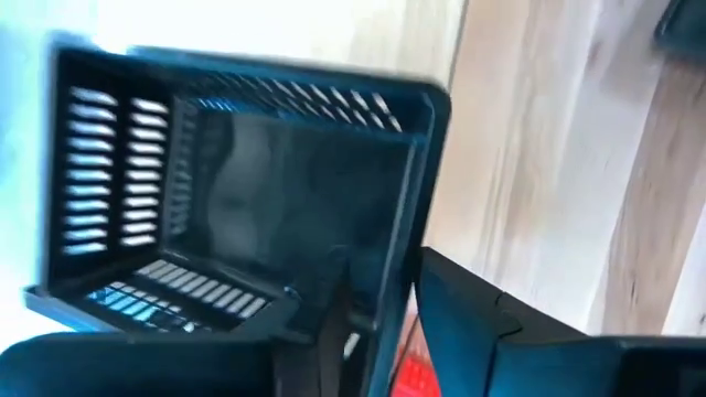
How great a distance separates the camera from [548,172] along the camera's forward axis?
0.264 meters

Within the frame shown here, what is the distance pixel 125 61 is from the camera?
14.4 cm

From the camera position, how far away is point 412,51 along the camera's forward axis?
0.943 feet

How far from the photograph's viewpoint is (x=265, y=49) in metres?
0.328

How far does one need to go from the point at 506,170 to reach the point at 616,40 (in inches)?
4.38

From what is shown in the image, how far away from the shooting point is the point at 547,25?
0.255m

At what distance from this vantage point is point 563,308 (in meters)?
0.269

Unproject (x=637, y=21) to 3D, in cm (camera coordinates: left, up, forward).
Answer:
(-18.9, 12.1, 23.8)

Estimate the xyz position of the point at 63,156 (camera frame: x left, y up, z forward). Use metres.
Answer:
(0.124, 0.019, 0.150)

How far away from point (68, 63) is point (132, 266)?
9.6 centimetres

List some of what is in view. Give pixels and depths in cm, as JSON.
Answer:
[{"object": "black slotted basket", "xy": [276, 189], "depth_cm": 17.9}]

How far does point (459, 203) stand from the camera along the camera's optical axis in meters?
0.287

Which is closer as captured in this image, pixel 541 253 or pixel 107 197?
pixel 107 197

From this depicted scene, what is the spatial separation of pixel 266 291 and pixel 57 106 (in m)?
0.119

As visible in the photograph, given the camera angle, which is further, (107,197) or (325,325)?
(107,197)

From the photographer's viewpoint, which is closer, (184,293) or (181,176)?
(184,293)

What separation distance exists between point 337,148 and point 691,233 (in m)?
0.250

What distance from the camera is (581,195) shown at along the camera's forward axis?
10.16 inches
